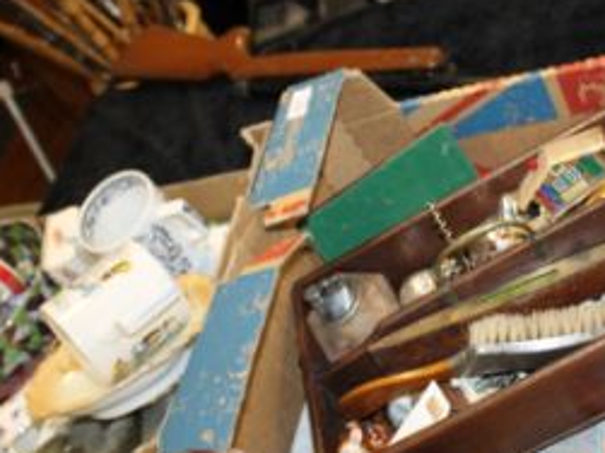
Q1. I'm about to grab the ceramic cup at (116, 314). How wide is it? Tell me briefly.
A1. roughly 0.087 m

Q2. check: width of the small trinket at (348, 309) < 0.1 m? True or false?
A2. true

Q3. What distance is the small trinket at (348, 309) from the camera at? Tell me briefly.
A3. 1.194 m.

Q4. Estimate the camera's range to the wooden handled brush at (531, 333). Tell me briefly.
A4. Around 1.103 m.

